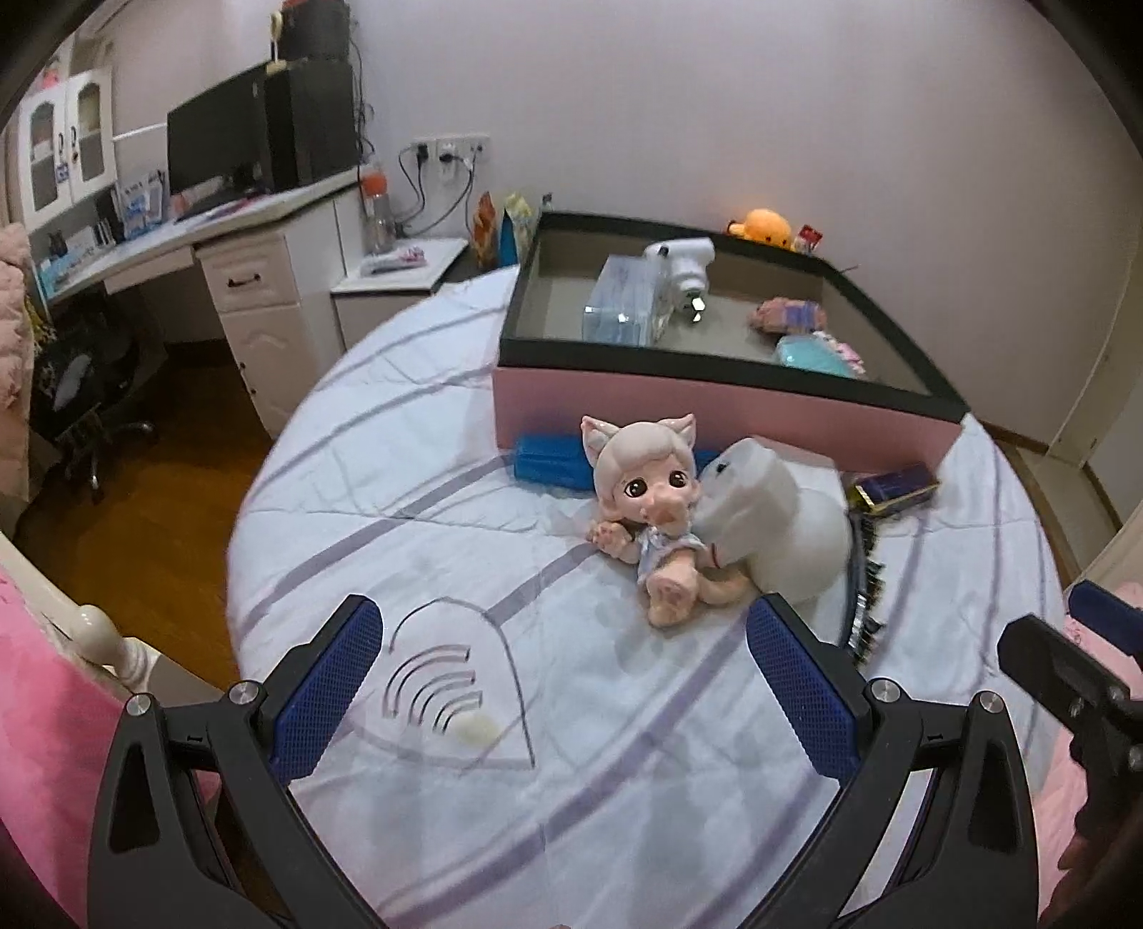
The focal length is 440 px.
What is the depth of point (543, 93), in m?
0.899
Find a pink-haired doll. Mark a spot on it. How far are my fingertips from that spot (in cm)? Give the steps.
Where the fingertips would meet: at (560, 585), depth ≈ 13.1 cm
Pink-haired doll: at (644, 475), depth ≈ 15.4 cm
Ahead = object depth − fingertip depth = 15.4 − 13.1 = 2.3 cm
Right of the fingertips ≈ 3.0 cm
Down from the fingertips ≈ -3.3 cm
Distance = √(ahead² + right² + down²) = √(2.3² + 3.0² + (-3.3)²) = 5.0 cm
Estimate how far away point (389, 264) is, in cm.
102.9
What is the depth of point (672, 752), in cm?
11.6
